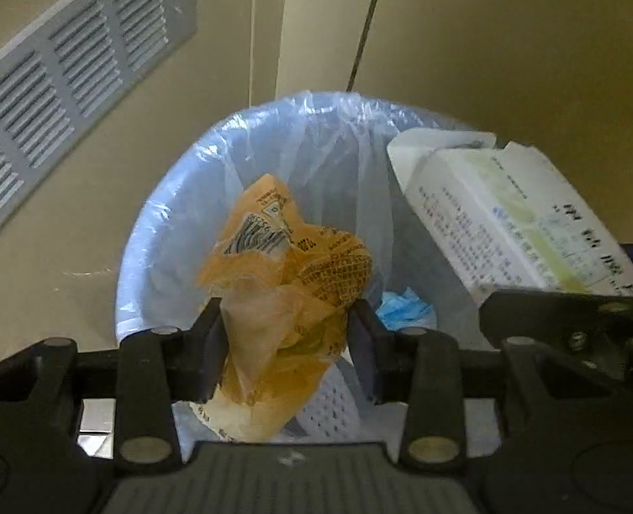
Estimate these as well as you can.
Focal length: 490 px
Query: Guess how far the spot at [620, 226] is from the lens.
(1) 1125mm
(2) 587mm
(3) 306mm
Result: (3) 306mm
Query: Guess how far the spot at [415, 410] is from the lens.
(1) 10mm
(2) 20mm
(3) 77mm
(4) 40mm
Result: (3) 77mm
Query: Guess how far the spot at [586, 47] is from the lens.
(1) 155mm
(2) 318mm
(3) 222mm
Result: (3) 222mm
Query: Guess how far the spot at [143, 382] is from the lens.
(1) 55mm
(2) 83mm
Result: (2) 83mm
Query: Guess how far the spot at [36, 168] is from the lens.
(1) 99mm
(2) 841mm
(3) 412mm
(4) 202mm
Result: (4) 202mm
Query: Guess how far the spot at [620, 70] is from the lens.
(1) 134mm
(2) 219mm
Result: (2) 219mm
